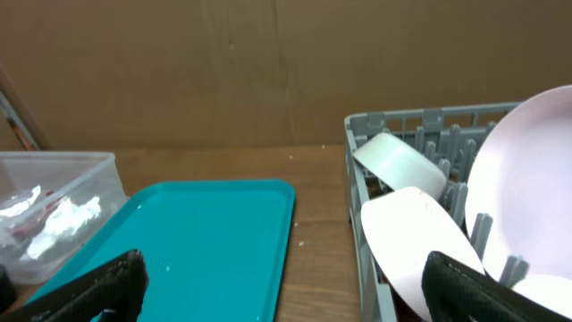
In this image, the depth of the spot at pixel 315,304 is roughly 31 cm.
The distance of the spot at pixel 99,119 from the spot at pixel 315,304 is about 73 cm.
From the lens, the spot at pixel 99,119 is about 76 cm away.
The camera's distance to the spot at pixel 365,66 comes out to 55 cm.
The camera is separated from the spot at pixel 466,121 by 48 cm.
Looking at the spot at pixel 330,58 and the spot at pixel 188,281, the one further back is the spot at pixel 330,58.
Looking through the camera, the spot at pixel 204,259 is about 39 cm away.
